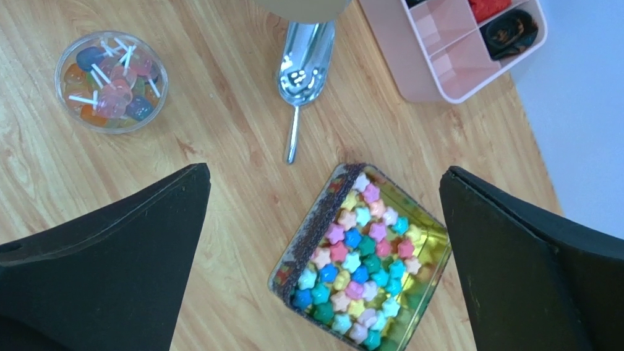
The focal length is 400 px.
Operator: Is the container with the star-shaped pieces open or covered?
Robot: It's open, with the colourful stars showing inside.
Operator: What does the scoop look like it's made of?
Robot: It looks like shiny metal, probably steel.
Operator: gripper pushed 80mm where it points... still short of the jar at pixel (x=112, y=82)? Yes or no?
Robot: Yes
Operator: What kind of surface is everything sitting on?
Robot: It's a light brown wood-grain surface, like a tabletop or floor.
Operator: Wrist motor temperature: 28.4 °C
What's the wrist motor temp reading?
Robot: The wrist motor is reading 28.4 °C.
